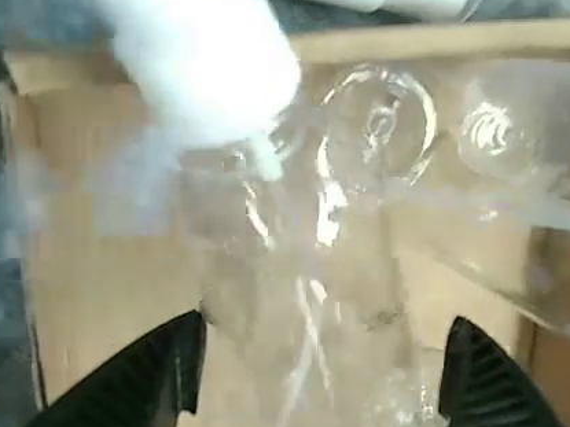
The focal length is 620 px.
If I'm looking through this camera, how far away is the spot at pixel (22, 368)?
The spot at pixel (22, 368) sits about 15.3 centimeters away.
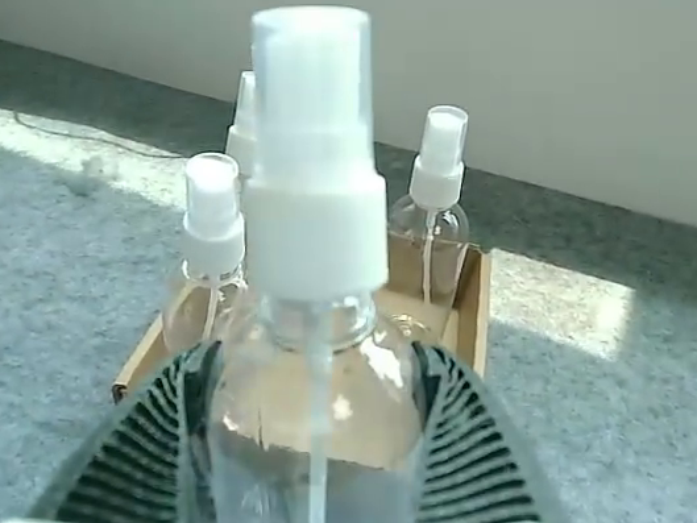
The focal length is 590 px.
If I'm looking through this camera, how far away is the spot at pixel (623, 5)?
The spot at pixel (623, 5) sits about 39.5 centimeters away.
